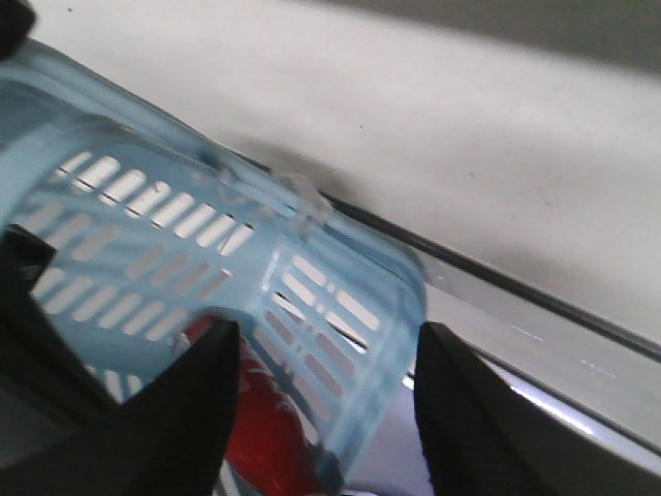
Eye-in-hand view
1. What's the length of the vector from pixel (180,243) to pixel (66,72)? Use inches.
6.4 inches
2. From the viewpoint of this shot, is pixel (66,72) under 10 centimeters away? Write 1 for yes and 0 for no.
0
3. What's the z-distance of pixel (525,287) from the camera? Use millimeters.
287 millimeters
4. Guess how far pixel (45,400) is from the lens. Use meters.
0.116 meters
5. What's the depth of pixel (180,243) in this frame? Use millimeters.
335 millimeters
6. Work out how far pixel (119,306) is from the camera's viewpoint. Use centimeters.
33.4 centimeters
